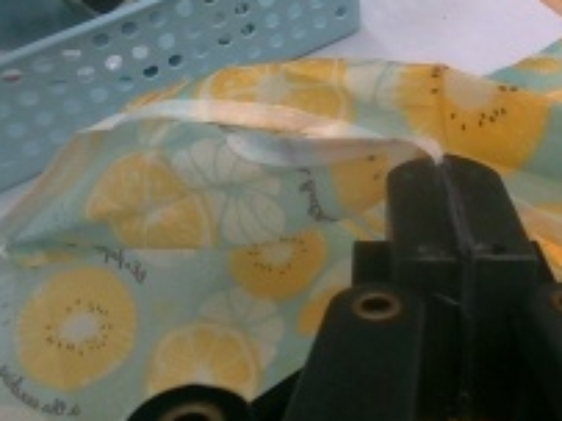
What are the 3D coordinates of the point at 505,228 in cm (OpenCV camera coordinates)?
(3.2, 0.3, 8.2)

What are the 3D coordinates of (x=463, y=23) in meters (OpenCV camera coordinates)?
(0.119, -0.122, 0.372)

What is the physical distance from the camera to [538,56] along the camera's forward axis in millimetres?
331

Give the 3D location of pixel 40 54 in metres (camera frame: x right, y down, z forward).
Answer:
(-0.113, -0.075, 0.306)

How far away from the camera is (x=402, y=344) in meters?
0.064

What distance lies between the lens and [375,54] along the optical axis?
1.217ft

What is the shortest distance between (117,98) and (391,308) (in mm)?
302

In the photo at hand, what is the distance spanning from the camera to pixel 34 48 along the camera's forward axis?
0.302 meters

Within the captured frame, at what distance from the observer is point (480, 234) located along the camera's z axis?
0.081 metres

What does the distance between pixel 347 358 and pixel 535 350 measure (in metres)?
0.022

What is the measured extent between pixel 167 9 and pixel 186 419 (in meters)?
0.283

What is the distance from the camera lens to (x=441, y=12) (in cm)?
38.1

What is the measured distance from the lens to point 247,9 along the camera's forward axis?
0.334 m

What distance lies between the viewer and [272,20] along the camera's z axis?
1.148 ft

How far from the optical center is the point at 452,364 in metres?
0.079

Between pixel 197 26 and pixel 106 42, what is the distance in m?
0.047
